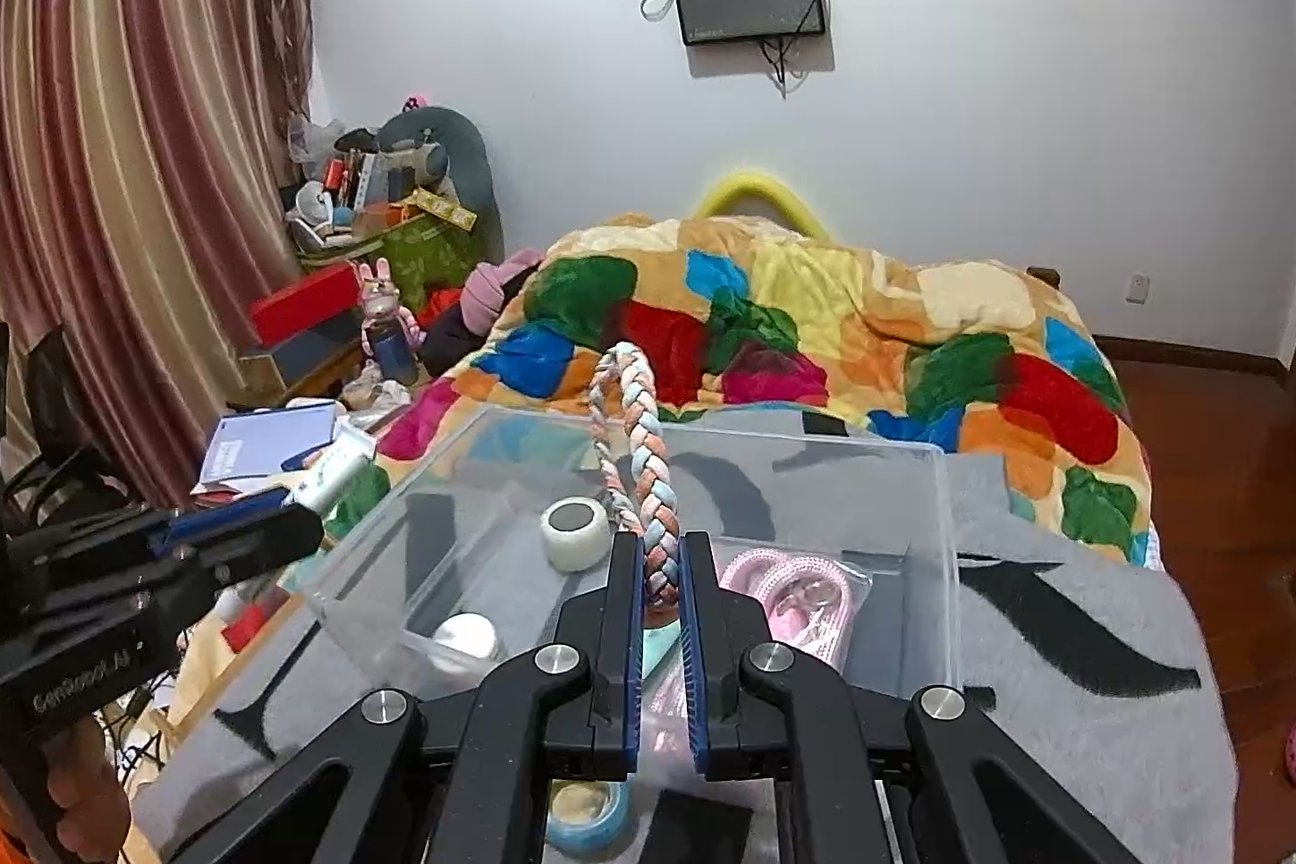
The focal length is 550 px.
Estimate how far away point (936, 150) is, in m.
1.288
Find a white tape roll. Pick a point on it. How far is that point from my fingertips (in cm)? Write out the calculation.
Where the fingertips would meet: at (655, 567), depth ≈ 12.9 cm
White tape roll: at (575, 529), depth ≈ 30.7 cm
Ahead = object depth − fingertip depth = 30.7 − 12.9 = 17.8 cm
Right of the fingertips ≈ -4.4 cm
Down from the fingertips ≈ 2.9 cm
Straight-line distance = √(ahead² + right² + down²) = √(17.8² + (-4.4)² + 2.9²) = 18.6 cm
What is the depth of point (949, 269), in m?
0.731
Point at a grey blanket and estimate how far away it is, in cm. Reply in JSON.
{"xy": [1092, 658], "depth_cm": 18.2}
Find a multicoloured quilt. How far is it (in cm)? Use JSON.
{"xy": [958, 356], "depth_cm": 60.6}
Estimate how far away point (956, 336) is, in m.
0.640
